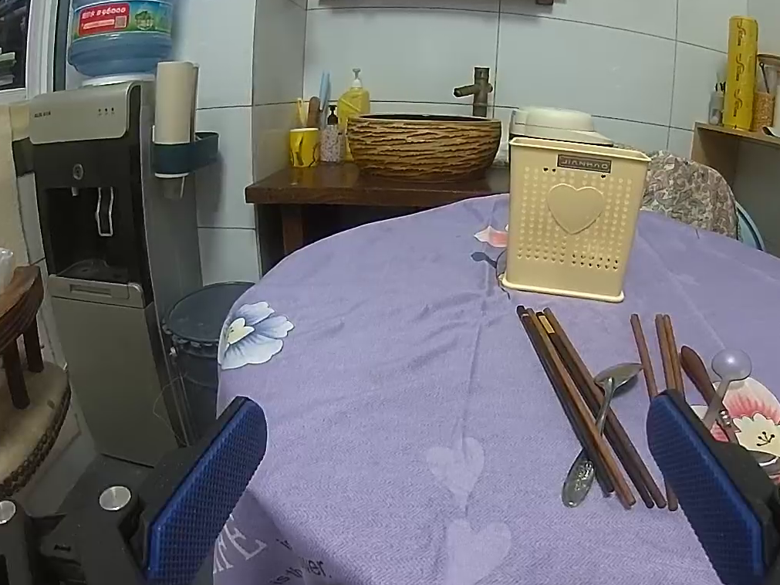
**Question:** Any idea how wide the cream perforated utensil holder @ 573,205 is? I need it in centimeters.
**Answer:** 12.9 centimeters.

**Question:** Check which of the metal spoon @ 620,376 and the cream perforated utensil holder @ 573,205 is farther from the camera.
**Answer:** The cream perforated utensil holder.

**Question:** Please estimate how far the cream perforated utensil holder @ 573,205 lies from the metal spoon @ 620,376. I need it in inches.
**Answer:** 7.5 inches.

